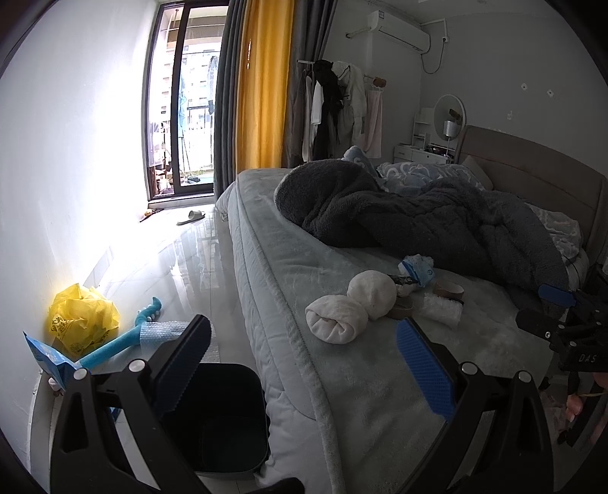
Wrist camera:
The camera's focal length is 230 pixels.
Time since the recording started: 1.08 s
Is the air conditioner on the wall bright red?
No, the air conditioner is white.
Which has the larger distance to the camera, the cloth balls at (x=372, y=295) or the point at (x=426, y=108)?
point at (x=426, y=108)
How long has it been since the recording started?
1.08 s
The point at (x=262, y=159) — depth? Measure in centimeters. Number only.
195.9
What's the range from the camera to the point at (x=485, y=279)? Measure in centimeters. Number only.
42.2
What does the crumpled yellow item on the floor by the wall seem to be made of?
Thin plastic
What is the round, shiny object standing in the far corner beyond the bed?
A mirror
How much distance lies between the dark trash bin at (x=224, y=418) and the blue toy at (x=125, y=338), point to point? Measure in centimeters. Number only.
48.0
